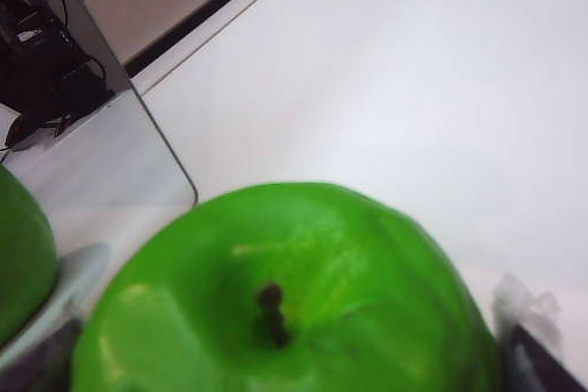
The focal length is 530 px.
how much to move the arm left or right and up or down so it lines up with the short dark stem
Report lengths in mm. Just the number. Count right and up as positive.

-4, 6

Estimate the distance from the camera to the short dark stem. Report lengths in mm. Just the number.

96

